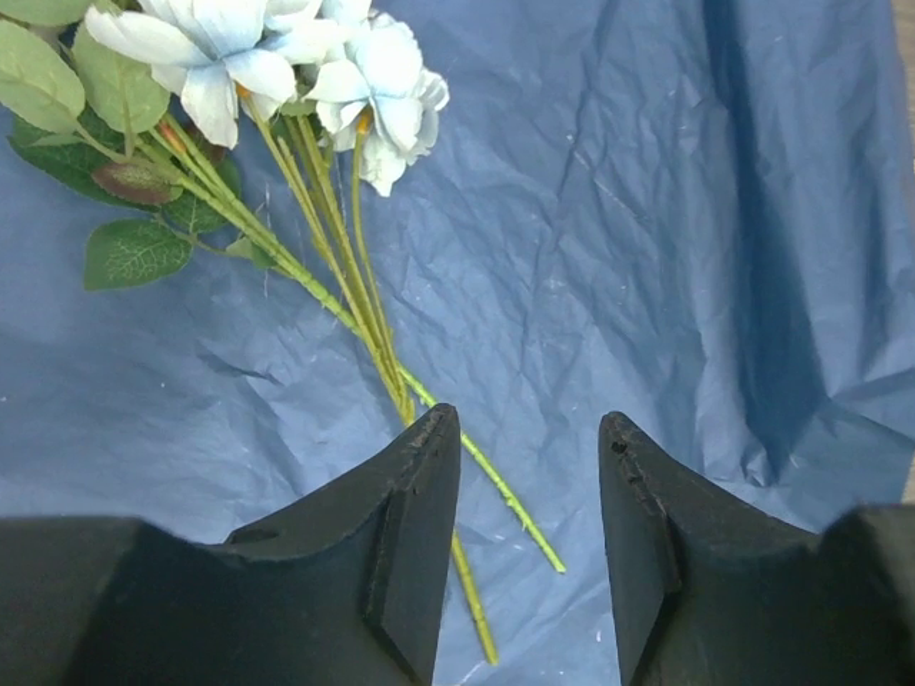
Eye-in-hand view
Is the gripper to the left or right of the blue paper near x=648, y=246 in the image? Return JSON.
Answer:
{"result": "left"}
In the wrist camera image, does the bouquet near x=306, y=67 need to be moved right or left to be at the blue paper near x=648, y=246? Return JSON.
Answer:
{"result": "right"}
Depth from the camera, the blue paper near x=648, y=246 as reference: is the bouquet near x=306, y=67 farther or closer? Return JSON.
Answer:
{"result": "closer"}
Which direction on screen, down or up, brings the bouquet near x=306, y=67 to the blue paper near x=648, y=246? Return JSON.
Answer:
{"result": "down"}
